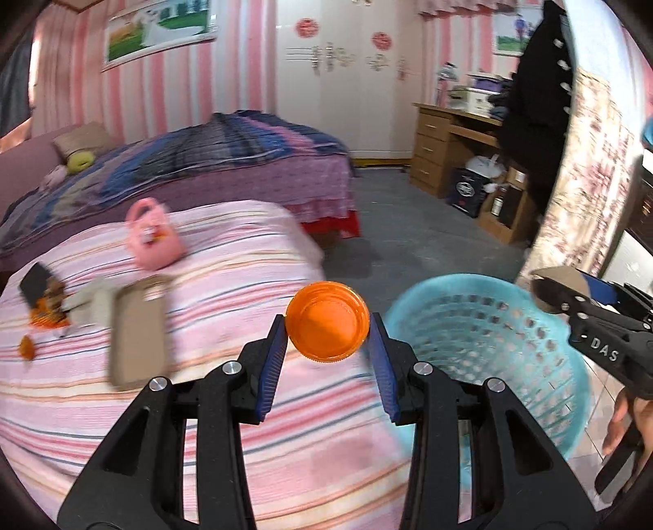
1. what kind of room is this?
It's a bedroom with striped wallpaper and a grey floor.
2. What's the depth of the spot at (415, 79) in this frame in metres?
2.046 m
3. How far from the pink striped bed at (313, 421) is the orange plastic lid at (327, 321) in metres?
0.092 m
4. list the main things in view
An orange lid, a pink toy bag, a beige tray, a light-blue basket, beds, a wooden desk and a white wardrobe.
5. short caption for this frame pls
Gripper holding an orange lid
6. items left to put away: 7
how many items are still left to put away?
There are 7 items left to put away.
